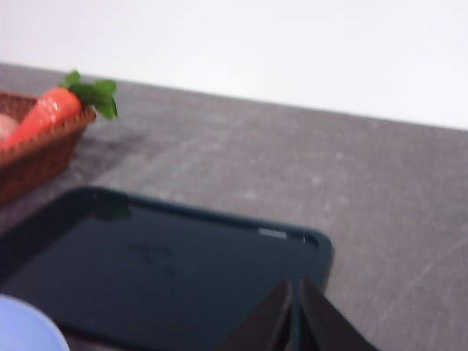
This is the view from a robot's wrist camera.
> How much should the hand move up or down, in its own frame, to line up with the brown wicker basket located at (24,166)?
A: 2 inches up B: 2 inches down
B
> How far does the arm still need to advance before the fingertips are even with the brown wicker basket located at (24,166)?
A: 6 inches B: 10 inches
B
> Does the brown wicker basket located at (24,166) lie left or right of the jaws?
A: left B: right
A
